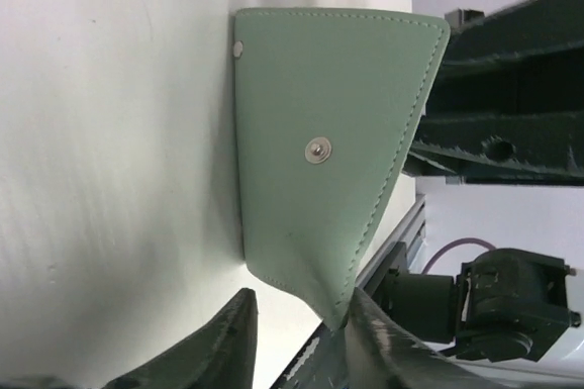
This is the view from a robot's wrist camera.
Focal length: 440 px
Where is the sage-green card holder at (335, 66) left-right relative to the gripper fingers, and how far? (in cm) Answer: 1.2 centimeters right
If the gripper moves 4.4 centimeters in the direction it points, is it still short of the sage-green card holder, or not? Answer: yes
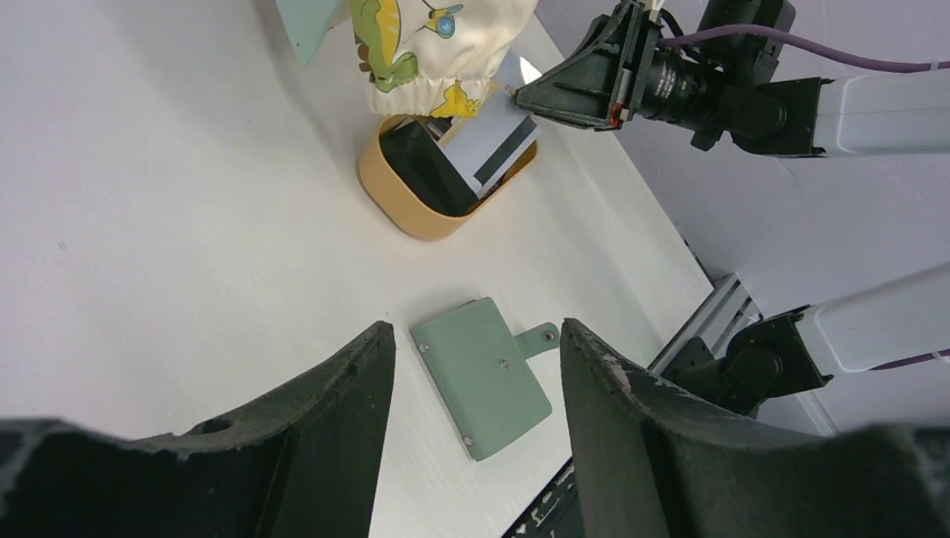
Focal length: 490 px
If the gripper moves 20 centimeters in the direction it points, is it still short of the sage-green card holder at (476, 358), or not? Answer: no
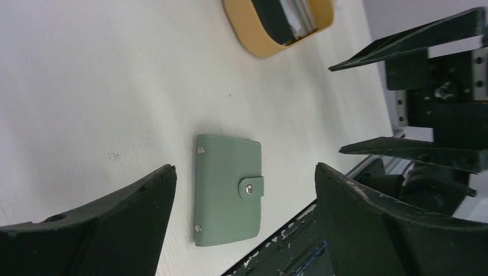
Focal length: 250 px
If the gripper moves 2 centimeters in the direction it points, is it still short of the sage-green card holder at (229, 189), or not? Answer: yes
